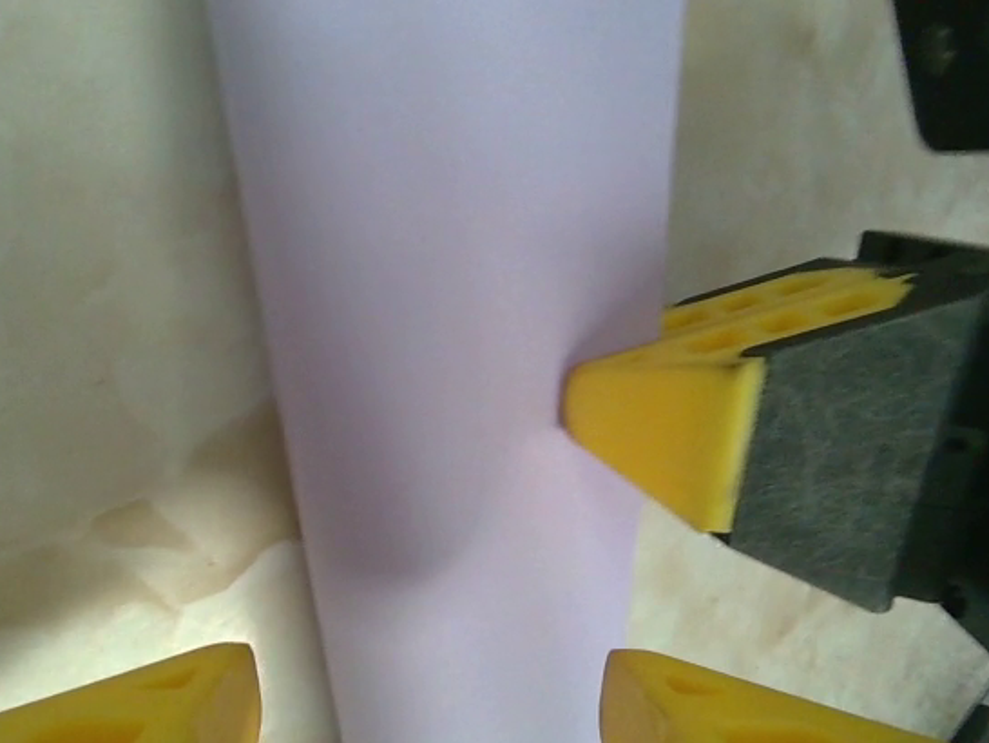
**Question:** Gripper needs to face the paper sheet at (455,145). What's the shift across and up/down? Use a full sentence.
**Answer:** In its own frame, the gripper should go toward the paper sheet by 0.4 cm right and 6.1 cm up.

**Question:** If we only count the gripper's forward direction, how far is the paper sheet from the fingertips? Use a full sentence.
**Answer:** In the gripper's forward direction, the gap from the tips to the paper sheet measures 5.6 cm.

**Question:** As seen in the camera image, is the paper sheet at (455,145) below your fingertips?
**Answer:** No.

